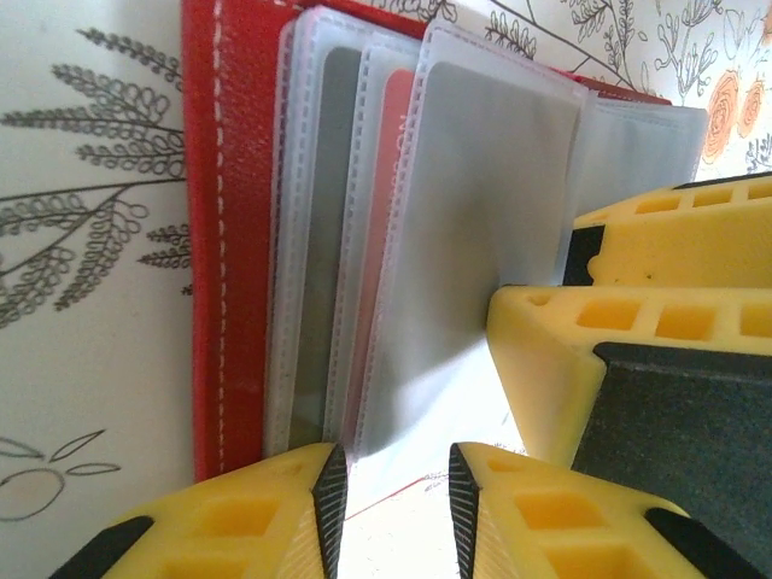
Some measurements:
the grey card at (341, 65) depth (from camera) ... 6.7 cm
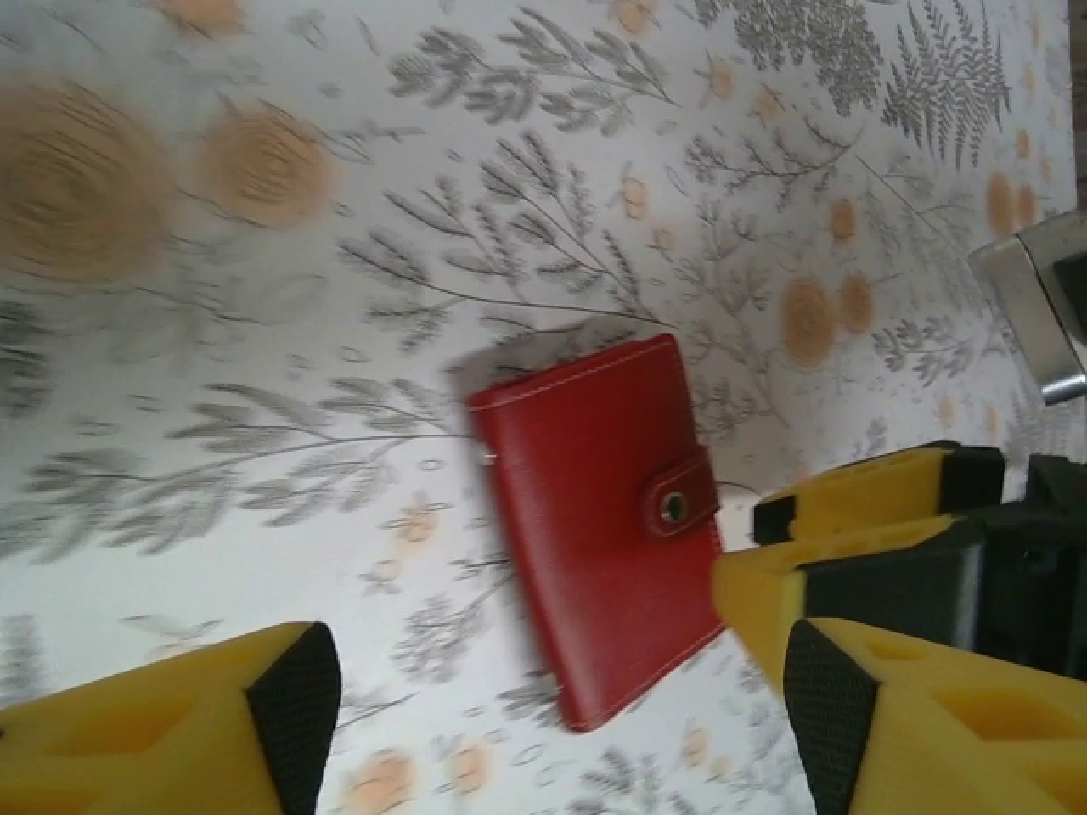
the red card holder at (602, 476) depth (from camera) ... 19.5 cm
